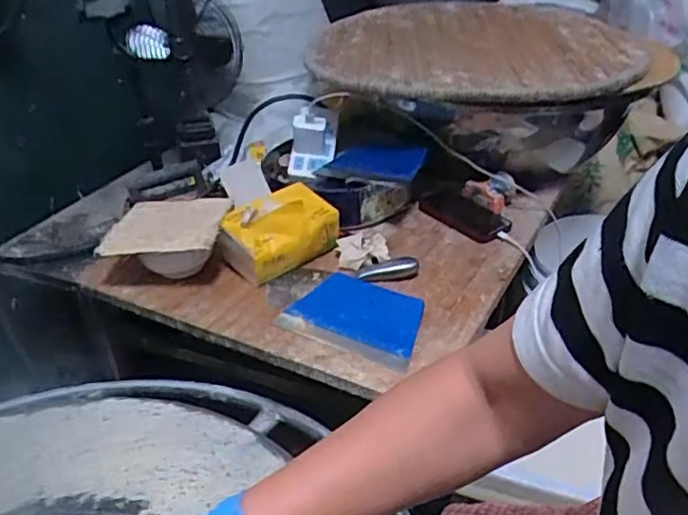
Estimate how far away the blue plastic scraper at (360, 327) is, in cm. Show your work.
Endpoints: (280, 314), (409, 363)
Real size ~ 19.0 cm
Apparent size = sqrt((409 - 280)**2 + (363 - 314)**2) = 138 px
Focal length ~ 590 px
Depth = focal length * real size / apparent size = 590 * 19.0 / 138 = 81.2 cm
